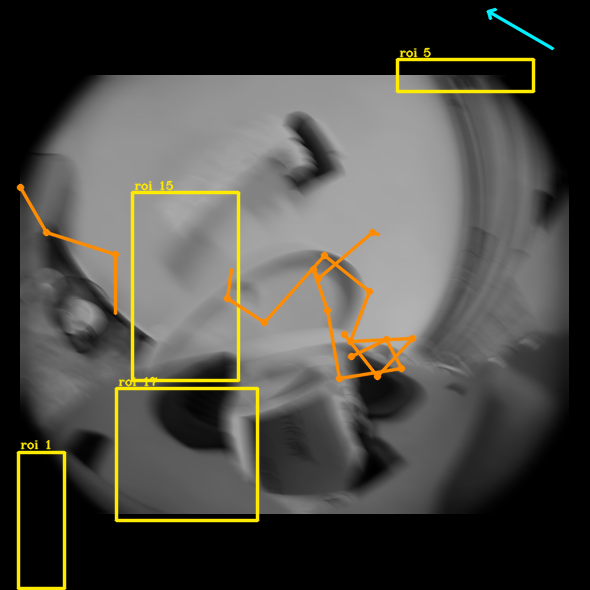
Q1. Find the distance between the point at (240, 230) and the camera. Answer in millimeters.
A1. 334

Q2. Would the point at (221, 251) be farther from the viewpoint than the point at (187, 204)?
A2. yes

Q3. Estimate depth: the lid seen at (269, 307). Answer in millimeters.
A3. 236

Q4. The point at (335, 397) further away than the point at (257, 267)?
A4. yes

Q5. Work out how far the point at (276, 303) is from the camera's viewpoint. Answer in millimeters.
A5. 240

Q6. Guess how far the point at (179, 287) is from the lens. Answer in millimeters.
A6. 366

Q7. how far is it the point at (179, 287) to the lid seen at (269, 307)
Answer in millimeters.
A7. 382

